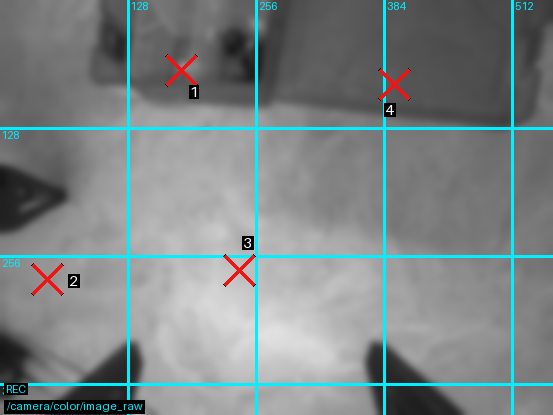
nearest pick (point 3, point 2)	Point 3.
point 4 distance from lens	23.3 cm.
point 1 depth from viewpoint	26.6 cm.
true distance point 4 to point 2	48.4 cm.
